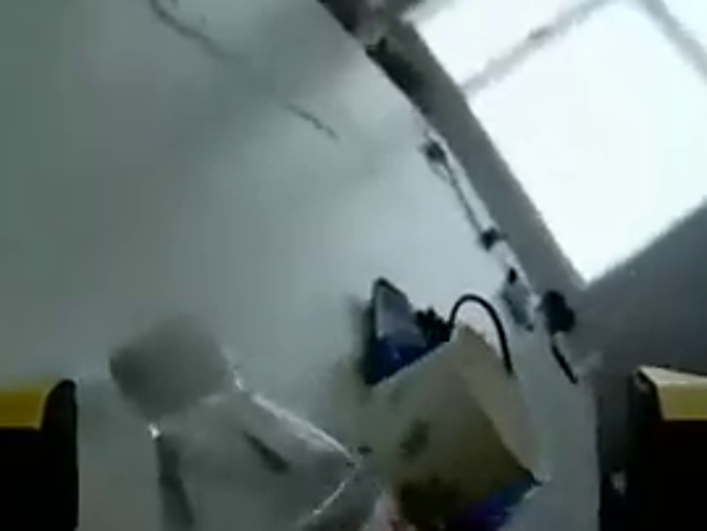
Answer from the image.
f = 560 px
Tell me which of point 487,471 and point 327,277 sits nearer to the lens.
point 487,471

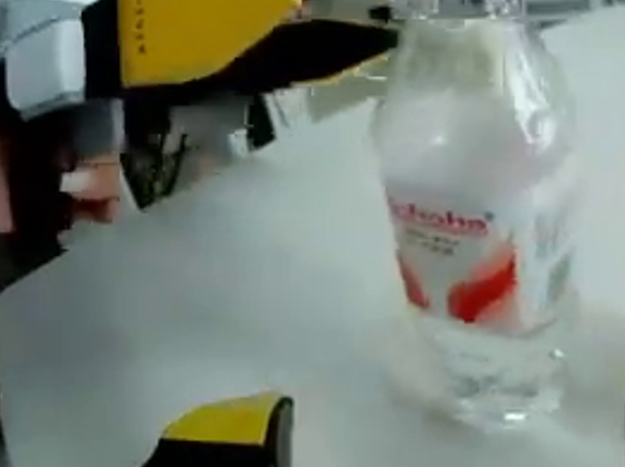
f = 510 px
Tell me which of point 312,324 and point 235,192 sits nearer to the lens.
point 312,324

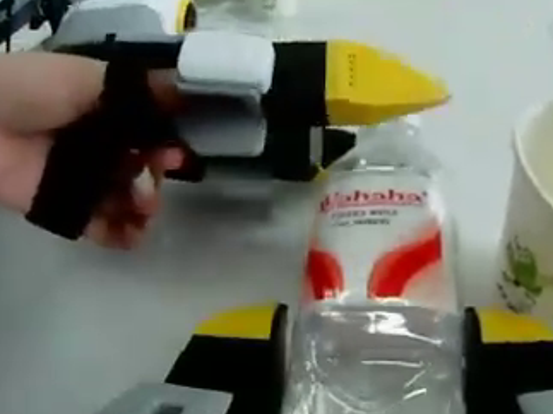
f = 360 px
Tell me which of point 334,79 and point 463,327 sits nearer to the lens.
point 463,327

